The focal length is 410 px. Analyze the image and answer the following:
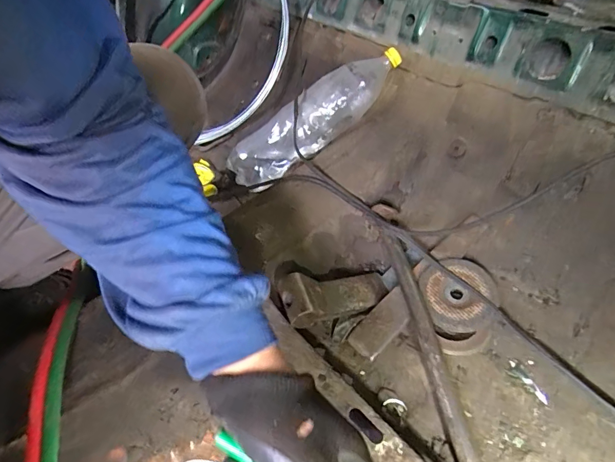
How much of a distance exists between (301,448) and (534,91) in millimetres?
538

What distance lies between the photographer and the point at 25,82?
253mm

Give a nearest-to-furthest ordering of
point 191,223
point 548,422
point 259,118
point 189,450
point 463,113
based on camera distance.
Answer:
point 191,223
point 548,422
point 189,450
point 463,113
point 259,118

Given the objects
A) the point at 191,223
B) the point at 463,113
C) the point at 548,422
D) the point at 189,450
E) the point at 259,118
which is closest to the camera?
the point at 191,223

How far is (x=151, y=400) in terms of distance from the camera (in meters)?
0.486

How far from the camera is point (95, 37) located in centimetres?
28.7

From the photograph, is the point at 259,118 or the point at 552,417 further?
the point at 259,118

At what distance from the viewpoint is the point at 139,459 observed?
49.5 cm

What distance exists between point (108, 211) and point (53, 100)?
0.083 metres

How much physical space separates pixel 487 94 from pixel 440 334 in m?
0.349

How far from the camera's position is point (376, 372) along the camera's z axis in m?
0.514

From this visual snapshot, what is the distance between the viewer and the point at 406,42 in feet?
2.219

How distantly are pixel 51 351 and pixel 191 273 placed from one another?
0.258 meters

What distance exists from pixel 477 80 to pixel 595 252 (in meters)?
0.282

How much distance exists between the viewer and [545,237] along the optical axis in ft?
1.791

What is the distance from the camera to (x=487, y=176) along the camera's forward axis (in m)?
0.597

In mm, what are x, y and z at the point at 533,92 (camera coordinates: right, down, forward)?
(304, -187, 553)

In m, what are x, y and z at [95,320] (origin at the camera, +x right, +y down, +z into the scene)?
(-0.260, 0.109, 0.493)

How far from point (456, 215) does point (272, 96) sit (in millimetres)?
515

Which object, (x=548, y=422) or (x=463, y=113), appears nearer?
(x=548, y=422)

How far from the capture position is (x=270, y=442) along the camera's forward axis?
0.810 ft

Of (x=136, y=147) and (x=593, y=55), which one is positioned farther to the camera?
(x=593, y=55)

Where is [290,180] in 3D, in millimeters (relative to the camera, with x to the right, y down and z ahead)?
(-28, -81, 639)
